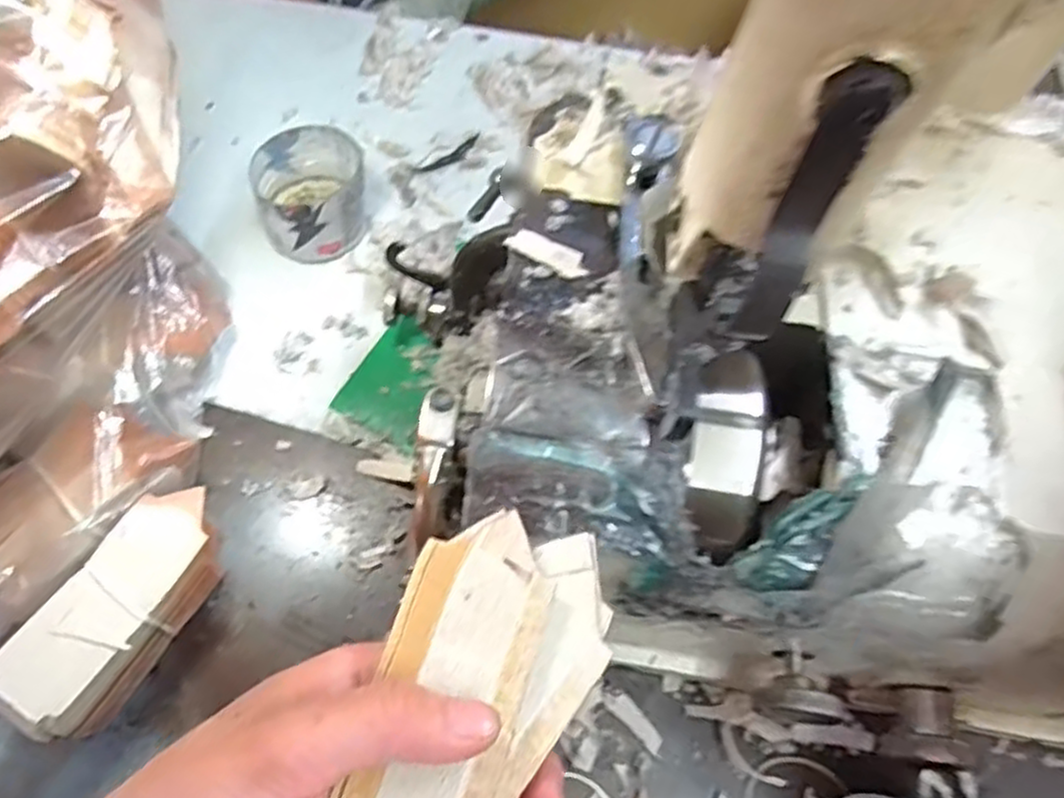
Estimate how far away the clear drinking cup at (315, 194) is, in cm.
46.9
